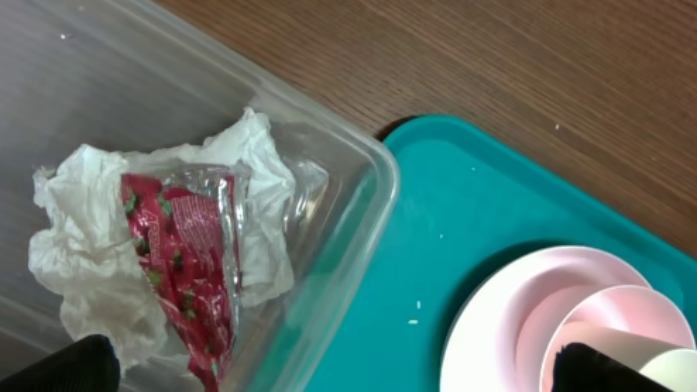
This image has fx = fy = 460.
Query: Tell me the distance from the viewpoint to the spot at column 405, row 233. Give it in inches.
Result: 13 in
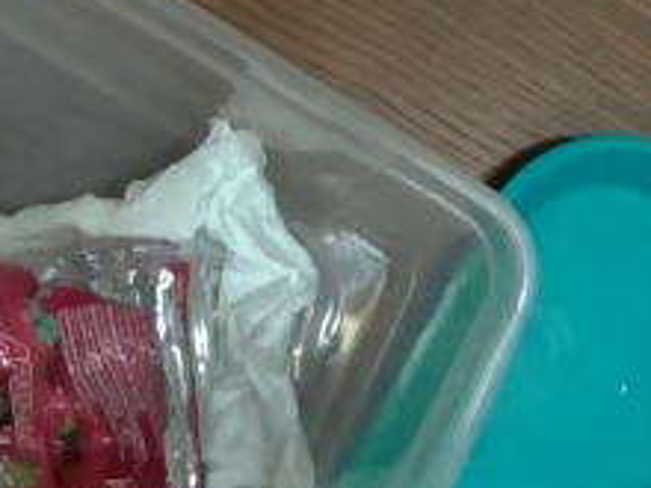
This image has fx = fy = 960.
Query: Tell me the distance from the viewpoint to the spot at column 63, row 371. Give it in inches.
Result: 10 in
